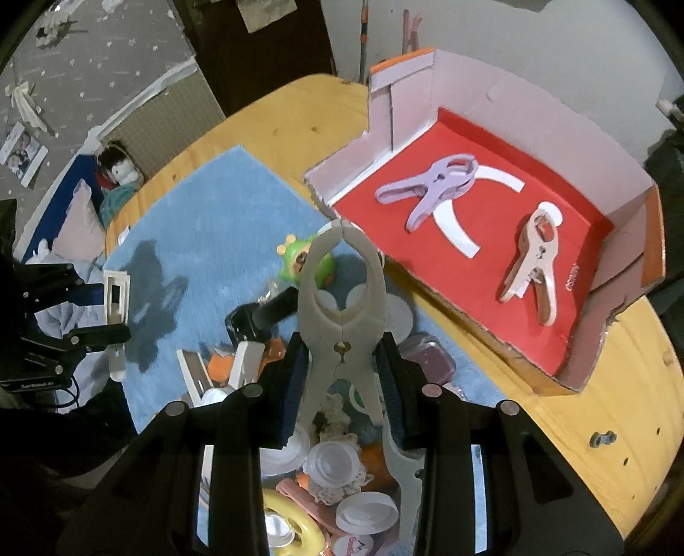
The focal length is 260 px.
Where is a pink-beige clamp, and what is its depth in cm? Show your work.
Location: (340, 340)
Endpoints: (298, 323), (384, 323)
Size in pixels = 384 - 298 = 86 px
Real size ≈ 3.7 cm
Distance = focal length · real size / size in pixels = 260 · 3.7 / 86 = 11.2 cm
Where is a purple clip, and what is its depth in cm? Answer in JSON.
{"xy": [447, 180], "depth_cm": 21.8}
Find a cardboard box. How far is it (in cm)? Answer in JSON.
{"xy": [435, 105], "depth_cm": 26.1}
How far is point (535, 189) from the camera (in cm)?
22.3
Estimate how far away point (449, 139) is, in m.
0.270
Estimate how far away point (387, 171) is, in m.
0.263
